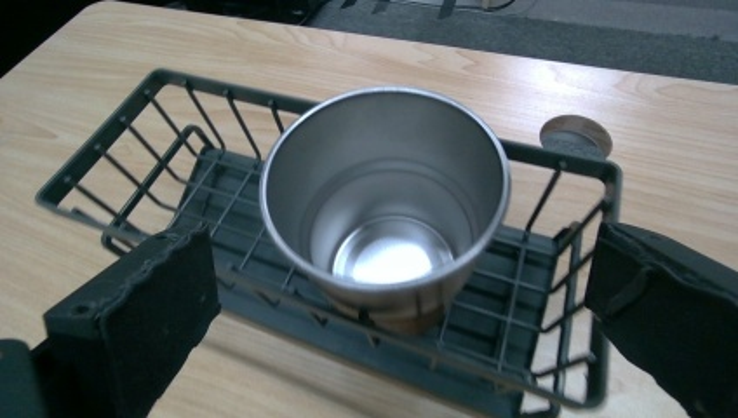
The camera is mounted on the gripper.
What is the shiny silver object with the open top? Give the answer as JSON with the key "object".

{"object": "metal cup"}

So which is further, the surface at <698, 237> or the surface at <594, 63>?

The surface at <594, 63>

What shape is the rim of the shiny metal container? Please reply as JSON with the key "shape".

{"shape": "round"}

Looking at this photo, would you say the surface at <201, 213> is nearer to the camera than the surface at <86, 246>? True or false?

True

hey which is further back, the surface at <47, 107> or the surface at <557, 195>

The surface at <47, 107>

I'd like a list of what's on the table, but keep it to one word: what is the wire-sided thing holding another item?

Basket

Tell me which of the cup near <389, 204> and the spot near <575, 136> is more distant from the lens.

The spot near <575, 136>

